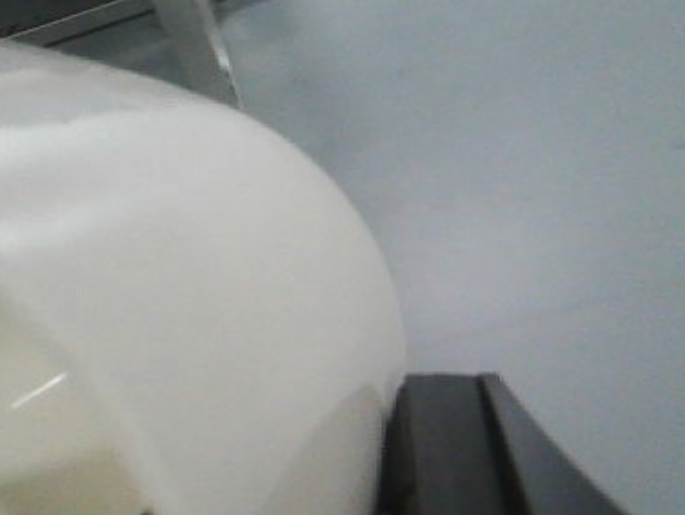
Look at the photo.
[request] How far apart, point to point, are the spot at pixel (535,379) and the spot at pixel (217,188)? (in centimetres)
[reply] 111.0 centimetres
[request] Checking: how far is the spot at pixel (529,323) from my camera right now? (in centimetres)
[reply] 121.6 centimetres
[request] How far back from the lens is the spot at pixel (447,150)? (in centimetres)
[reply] 140.4 centimetres
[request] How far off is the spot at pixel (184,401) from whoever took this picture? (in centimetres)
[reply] 9.3 centimetres
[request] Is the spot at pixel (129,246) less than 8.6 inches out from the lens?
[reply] yes
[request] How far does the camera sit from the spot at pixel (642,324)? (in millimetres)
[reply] 1183 millimetres
